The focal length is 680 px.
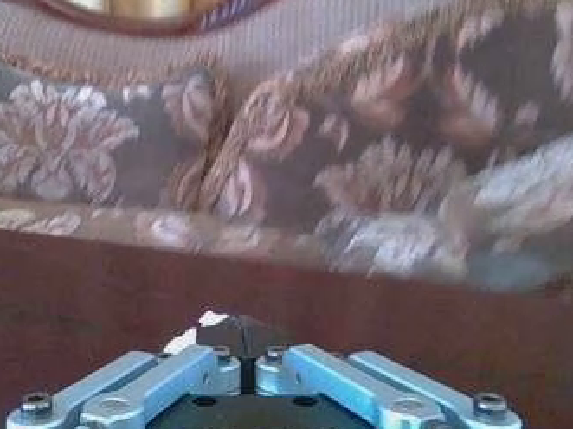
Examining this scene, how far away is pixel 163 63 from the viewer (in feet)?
4.476

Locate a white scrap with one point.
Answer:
(208, 322)

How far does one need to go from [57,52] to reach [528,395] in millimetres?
1299

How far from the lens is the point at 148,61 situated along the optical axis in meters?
1.375

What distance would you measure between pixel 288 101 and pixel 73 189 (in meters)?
0.445

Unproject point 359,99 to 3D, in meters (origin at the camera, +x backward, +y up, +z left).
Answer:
(-1.218, 0.206, -0.127)

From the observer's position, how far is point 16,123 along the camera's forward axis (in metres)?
1.244

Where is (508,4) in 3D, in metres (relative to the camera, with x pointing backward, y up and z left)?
(-1.176, 0.357, -0.371)

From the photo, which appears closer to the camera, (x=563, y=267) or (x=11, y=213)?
(x=563, y=267)

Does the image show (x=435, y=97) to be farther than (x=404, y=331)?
Yes

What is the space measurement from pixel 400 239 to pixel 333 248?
13.4 centimetres

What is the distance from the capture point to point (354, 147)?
1217mm

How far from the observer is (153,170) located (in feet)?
4.221

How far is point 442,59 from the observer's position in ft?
3.924

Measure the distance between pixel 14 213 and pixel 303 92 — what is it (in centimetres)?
58.0

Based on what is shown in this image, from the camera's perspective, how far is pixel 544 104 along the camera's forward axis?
1.189 metres

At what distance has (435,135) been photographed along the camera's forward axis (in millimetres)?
1214

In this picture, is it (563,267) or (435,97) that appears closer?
(563,267)
